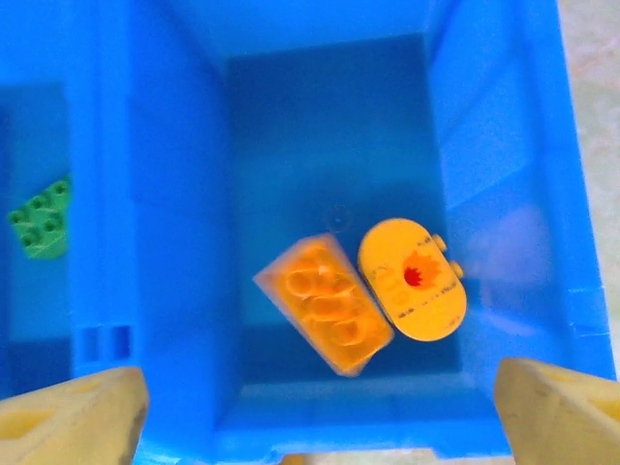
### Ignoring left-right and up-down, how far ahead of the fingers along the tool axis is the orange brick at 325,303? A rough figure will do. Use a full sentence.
The forward offset of the orange brick at 325,303 from the gripper's fingertips along the gripper's pointing direction is 3 inches.

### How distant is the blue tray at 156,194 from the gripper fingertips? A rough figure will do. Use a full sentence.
The straight-line distance between the gripper tips and the blue tray at 156,194 is 4 inches.

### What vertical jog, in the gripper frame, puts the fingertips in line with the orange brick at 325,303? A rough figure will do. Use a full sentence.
The up/down offset of the orange brick at 325,303 from the tool axis, in the gripper's frame, is 1 inch down.

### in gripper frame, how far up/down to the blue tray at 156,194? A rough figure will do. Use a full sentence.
In the end effector's frame, the vertical correction needed to align with the blue tray at 156,194 is 1 inch up.

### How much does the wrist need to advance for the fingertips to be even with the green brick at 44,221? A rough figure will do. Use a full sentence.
To be level with the green brick at 44,221, the gripper must still advance 5 inches.

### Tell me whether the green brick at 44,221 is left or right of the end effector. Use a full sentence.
Relative to my fingers, the green brick at 44,221 is on my left.

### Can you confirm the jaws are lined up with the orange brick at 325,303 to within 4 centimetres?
yep

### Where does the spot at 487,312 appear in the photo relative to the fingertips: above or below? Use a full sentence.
In the photo, the spot at 487,312 is above the fingertips.

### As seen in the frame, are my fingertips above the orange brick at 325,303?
Nope.

